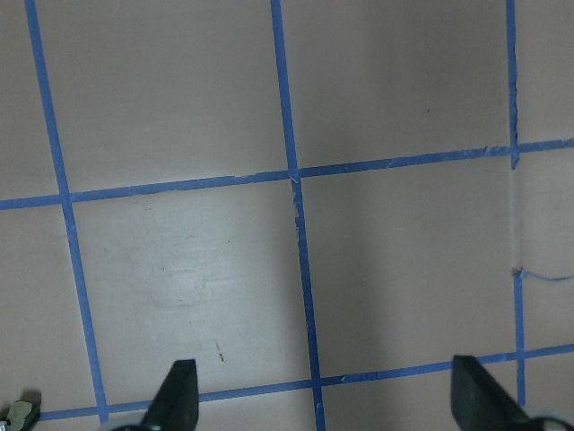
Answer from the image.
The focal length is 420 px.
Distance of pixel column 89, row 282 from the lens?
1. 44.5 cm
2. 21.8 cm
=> 1.
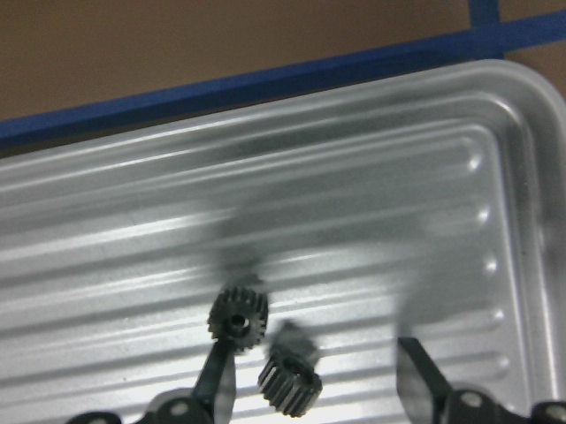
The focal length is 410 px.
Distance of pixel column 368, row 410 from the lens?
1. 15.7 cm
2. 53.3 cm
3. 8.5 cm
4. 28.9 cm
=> 1.
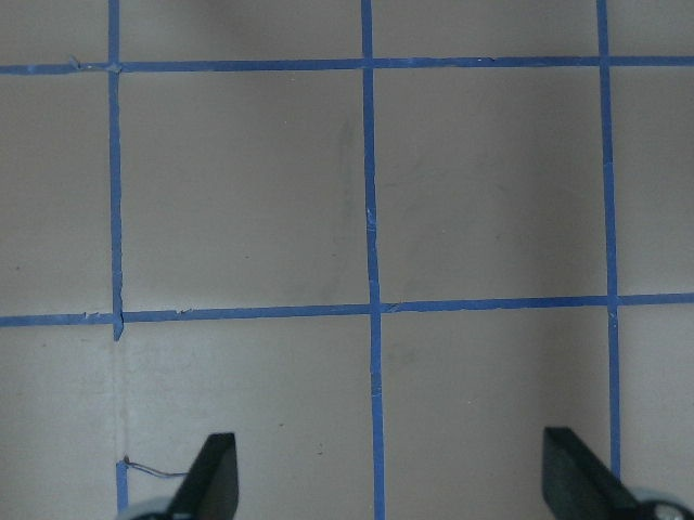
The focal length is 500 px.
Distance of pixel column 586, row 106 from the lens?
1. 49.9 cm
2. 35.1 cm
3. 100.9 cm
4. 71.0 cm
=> 1.
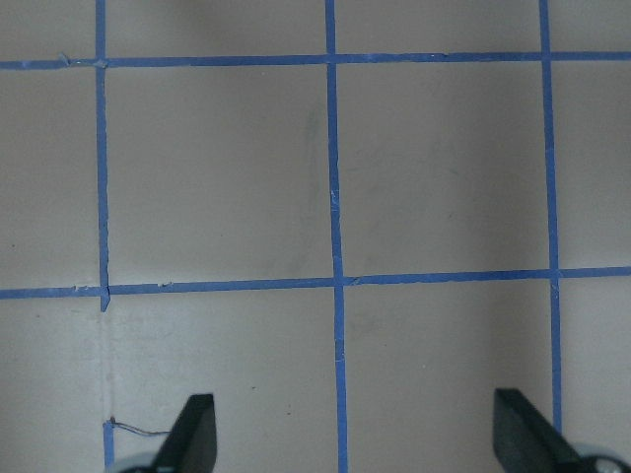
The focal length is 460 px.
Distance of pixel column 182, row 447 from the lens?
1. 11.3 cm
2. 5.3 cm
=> 1.
